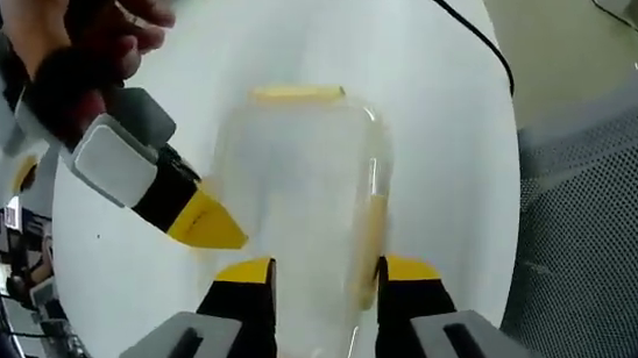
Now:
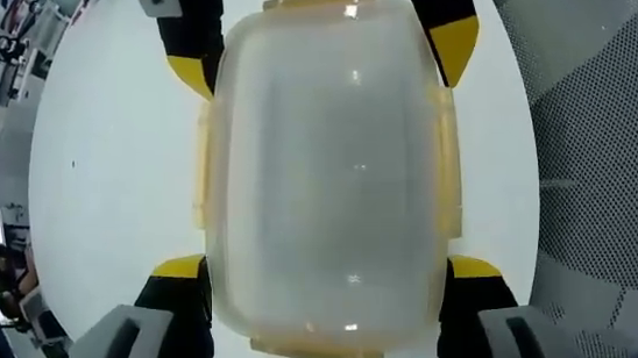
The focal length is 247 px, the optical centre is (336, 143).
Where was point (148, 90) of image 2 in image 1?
hidden
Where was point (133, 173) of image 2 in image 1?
[157, 286]
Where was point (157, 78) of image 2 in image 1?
hidden
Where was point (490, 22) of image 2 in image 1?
[503, 231]
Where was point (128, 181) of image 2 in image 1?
[153, 289]
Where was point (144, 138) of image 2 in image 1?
[164, 265]
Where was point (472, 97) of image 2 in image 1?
hidden
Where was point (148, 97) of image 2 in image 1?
hidden
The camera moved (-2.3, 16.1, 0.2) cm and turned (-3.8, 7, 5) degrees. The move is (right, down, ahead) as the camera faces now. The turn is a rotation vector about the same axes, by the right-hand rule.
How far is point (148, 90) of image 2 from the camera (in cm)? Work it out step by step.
Match in image 1: hidden, so can't triangulate
Estimated depth: about 21.7 cm
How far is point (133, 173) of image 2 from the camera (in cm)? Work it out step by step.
Match in image 1: (157, 286)
Lens distortion: too large to triangulate
Estimated depth: about 19.9 cm
